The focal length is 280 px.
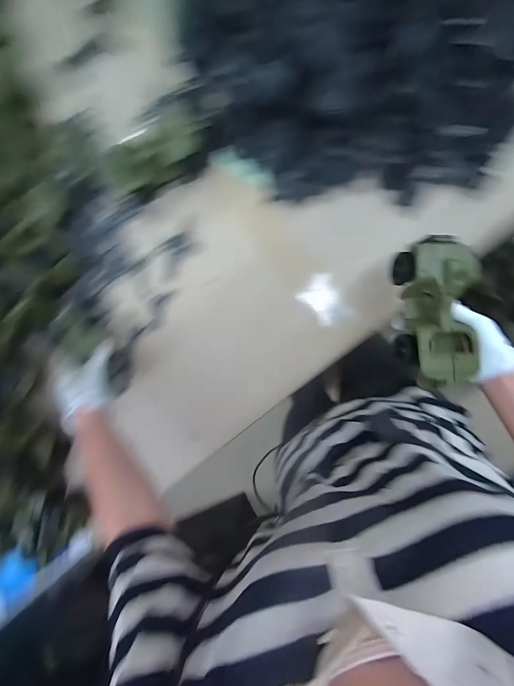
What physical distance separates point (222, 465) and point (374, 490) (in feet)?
1.243

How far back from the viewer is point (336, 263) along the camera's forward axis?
0.577 meters

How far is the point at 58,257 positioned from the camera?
531 mm

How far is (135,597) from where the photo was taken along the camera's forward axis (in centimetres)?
27.4

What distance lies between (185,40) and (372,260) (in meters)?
0.490

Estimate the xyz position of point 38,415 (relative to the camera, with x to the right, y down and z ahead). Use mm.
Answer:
(-436, 144, 565)

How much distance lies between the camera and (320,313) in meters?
0.622

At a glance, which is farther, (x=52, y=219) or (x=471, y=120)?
(x=52, y=219)

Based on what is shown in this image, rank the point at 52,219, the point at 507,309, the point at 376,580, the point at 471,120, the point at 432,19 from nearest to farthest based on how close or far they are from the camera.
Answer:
the point at 376,580
the point at 432,19
the point at 471,120
the point at 52,219
the point at 507,309

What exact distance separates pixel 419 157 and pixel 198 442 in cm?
62.4

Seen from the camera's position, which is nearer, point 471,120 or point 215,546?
point 215,546

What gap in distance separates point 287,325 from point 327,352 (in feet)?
0.350

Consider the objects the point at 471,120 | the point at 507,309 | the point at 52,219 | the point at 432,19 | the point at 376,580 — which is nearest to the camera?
the point at 376,580

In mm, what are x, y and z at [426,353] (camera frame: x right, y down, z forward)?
(208, 13, 346)

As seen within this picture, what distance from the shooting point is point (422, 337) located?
34.9 cm

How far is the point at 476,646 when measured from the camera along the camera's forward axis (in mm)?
128

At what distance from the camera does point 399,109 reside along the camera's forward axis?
39.6 cm

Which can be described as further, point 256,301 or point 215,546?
point 256,301

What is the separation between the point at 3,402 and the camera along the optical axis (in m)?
0.535

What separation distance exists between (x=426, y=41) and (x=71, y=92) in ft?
1.880

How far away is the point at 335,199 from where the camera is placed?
1.691ft

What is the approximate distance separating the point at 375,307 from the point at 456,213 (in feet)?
0.695

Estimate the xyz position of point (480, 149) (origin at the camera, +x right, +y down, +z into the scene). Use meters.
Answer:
(0.356, -0.307, 0.451)
